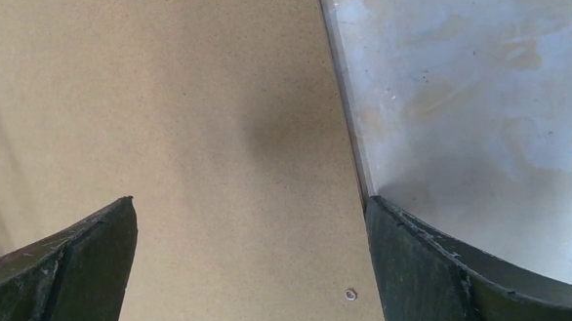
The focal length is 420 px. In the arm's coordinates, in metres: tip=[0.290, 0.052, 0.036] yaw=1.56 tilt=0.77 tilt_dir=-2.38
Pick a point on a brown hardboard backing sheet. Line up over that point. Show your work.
Brown hardboard backing sheet: at (108, 34)
Where the gripper would land: (287, 180)
Error right in the image ≈ -0.097 m
Error up in the image ≈ 0.052 m
Image right, in the arm's axes = (cos(yaw), sin(yaw)) = (cos(1.56), sin(1.56)) = (0.011, 1.000)
Image up, in the arm's axes = (-sin(yaw), cos(yaw)) = (-1.000, 0.011)
Move = error right × image right + error up × image up = -0.097 × (0.011, 1.000) + 0.052 × (-1.000, 0.011) = (-0.053, -0.096) m
Goal = tip + move = (0.290, 0.052) + (-0.053, -0.096) = (0.237, -0.044) m
Length of the move = √((-0.053)² + (-0.096)²) = 0.110 m
Lined up to begin with (within 0.02 m)? 0.110 ≥ 0.02, so no
